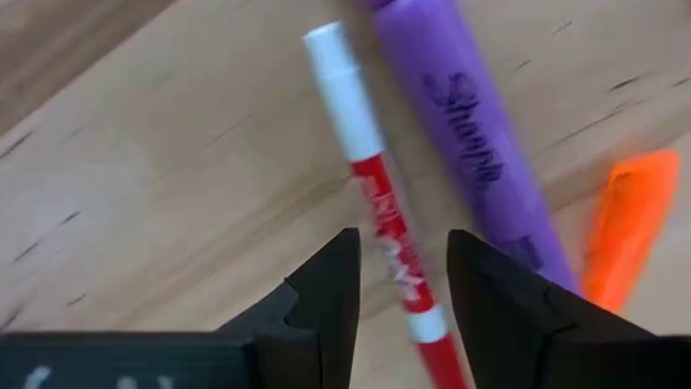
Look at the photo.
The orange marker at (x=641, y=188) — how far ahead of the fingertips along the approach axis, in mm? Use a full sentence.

To be level with the orange marker at (x=641, y=188), the gripper must still advance 6 mm.

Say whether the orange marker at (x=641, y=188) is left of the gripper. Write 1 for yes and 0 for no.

0

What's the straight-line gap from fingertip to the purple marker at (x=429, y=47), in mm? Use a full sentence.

The gap between the jaw tips and the purple marker at (x=429, y=47) is about 53 mm.

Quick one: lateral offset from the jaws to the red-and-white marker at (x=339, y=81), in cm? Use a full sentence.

Laterally, the red-and-white marker at (x=339, y=81) lies away from the gripper tips by 1.7 cm to the left.

